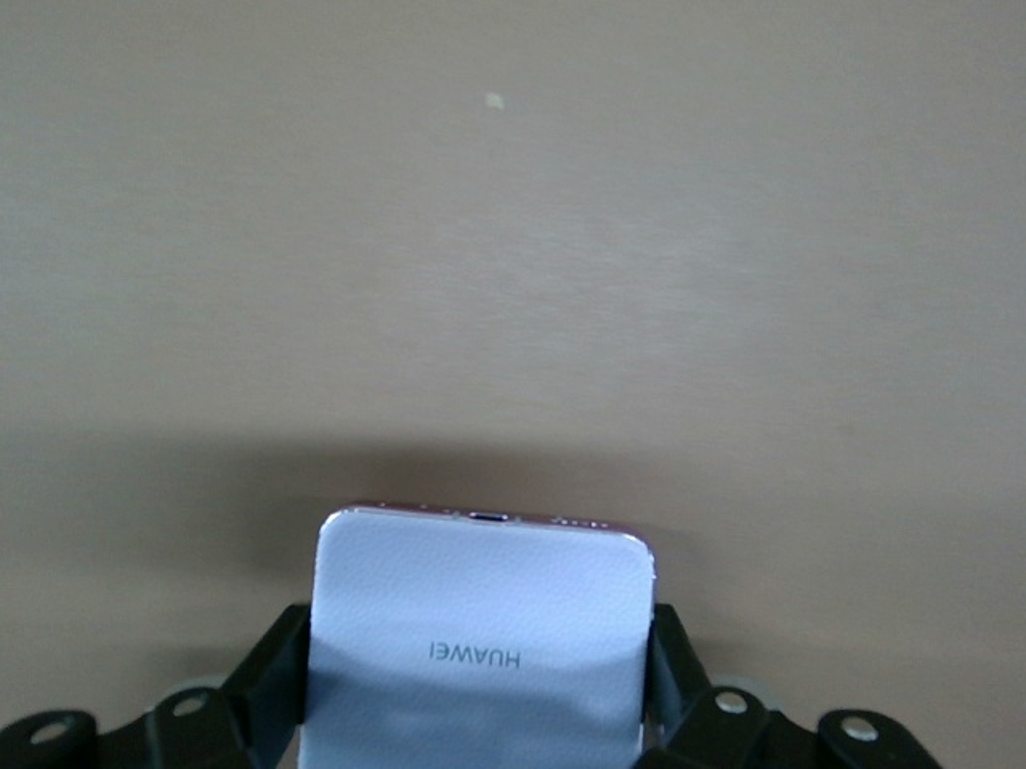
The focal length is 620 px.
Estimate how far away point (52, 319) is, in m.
0.147
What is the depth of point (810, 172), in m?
0.154
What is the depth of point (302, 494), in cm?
15.1
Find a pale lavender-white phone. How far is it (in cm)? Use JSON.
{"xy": [478, 640], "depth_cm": 12.9}
